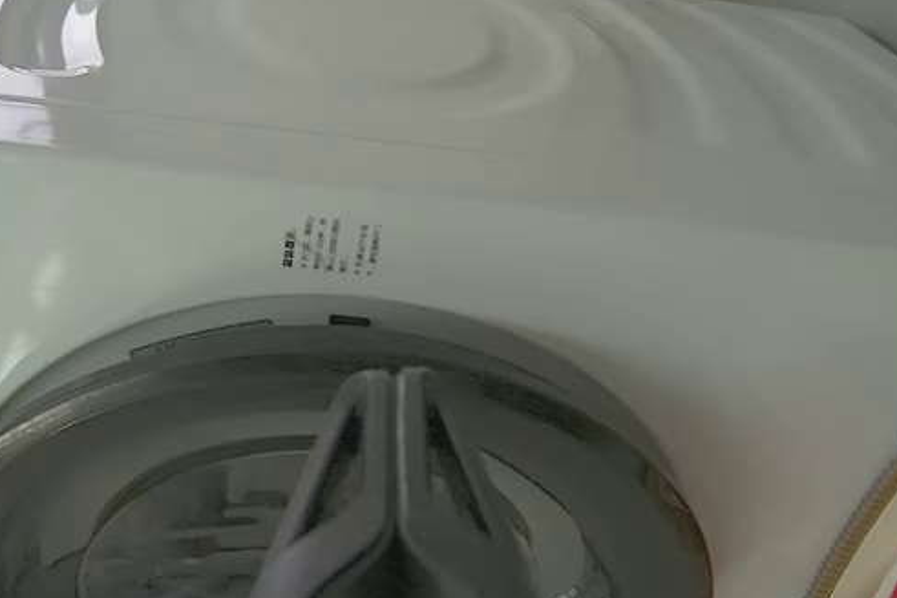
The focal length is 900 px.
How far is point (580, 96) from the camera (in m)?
0.525
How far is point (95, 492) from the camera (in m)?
0.490
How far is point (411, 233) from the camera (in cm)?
42.4
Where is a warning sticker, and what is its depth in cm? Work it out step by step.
Location: (331, 242)
Edge pixels: (283, 240), (379, 250)
Size in the image = sqrt((379 - 283)**2 + (250 - 240)**2) = 97 px
True size ~ 4.6 cm
Depth = focal length * true size / size in the image = 900 * 4.6 / 97 = 42.7 cm
